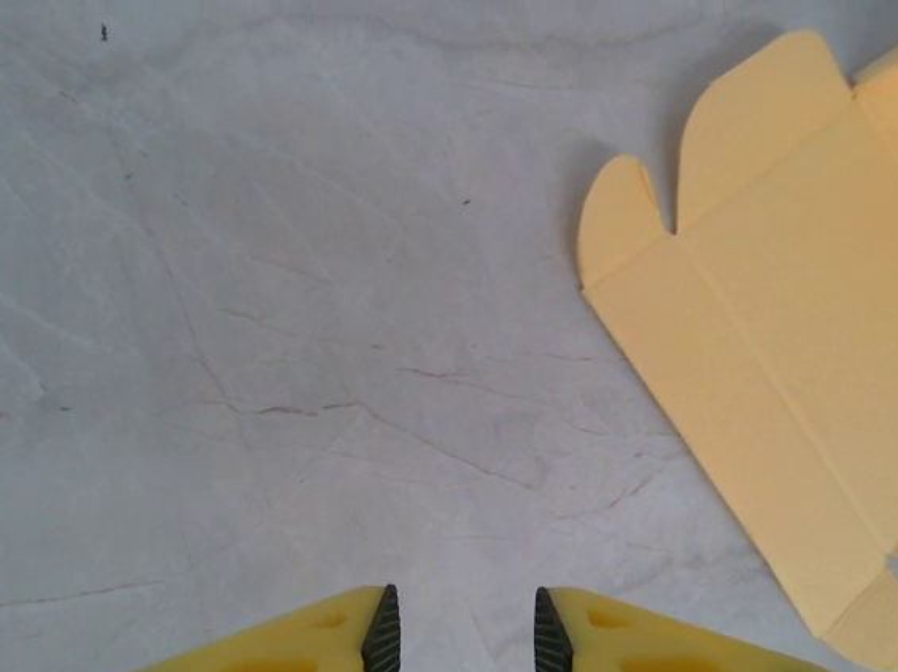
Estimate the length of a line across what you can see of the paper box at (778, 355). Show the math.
Actual size ≈ 19.7 cm
Endpoints: (778, 38), (778, 580)
Size in pixels = 580 − 38 = 542 px
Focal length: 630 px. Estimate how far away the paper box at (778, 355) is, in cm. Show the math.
Distance from the camera = focal length × actual size ÷ size in pixels = 630 × 19.7 ÷ 542 = 22.9 cm
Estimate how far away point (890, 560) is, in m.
0.225
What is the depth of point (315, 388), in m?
0.180
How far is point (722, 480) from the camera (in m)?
0.211
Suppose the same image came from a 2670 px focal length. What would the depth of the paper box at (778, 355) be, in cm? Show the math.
Distance from the camera = focal length × actual size ÷ size in pixels = 2670 × 19.7 ÷ 542 = 97.0 cm
